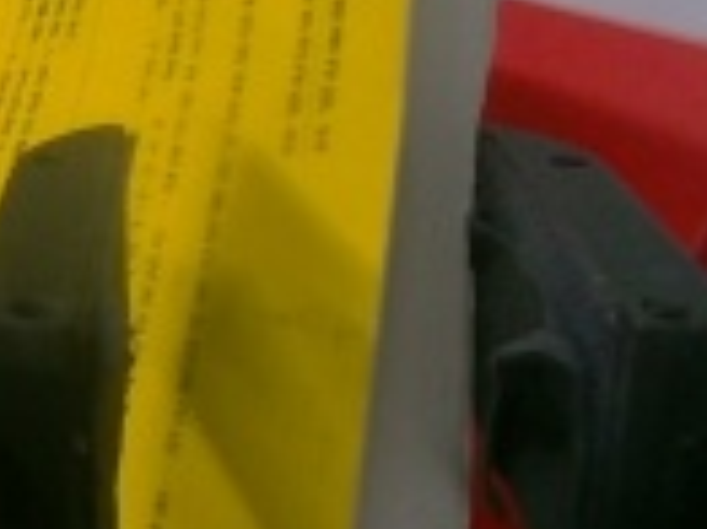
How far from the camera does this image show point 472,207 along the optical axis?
9.7 centimetres

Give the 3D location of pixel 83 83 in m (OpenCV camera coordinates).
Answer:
(-0.038, -0.025, 0.161)

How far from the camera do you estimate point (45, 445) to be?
0.072 m

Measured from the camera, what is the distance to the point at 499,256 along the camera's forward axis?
0.092 metres

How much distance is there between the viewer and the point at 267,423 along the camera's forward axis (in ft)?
0.307

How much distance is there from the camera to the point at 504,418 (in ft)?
0.280

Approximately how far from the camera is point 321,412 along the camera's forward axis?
90 millimetres

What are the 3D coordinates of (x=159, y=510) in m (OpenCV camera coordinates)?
(-0.016, 0.020, 0.099)

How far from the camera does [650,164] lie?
16.7 cm

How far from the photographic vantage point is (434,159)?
0.095 m

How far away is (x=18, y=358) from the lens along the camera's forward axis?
6.9 centimetres
